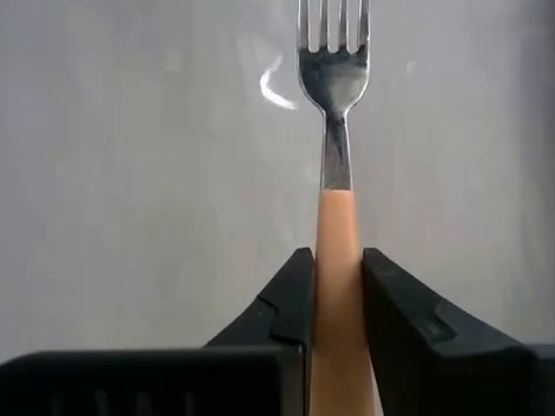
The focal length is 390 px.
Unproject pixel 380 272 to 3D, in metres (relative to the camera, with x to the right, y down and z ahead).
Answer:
(0.024, 0.015, 0.088)

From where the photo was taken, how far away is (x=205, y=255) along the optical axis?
182mm

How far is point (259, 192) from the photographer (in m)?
0.185

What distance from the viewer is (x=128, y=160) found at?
21.3 centimetres

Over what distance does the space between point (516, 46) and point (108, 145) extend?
0.217 m

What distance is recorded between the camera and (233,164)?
0.636ft

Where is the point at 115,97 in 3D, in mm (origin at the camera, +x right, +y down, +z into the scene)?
(-93, -64, 232)

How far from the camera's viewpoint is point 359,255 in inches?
3.93

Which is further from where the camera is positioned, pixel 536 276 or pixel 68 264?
pixel 68 264

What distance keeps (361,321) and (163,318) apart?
0.113m

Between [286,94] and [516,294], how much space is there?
0.140 meters

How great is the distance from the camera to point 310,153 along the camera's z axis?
0.185 meters

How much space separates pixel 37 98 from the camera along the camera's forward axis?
246 mm

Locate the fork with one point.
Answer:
(333, 135)

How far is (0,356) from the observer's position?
0.192 m

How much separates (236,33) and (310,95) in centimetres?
12.8

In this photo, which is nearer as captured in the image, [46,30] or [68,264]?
[68,264]

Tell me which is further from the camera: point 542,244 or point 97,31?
point 97,31
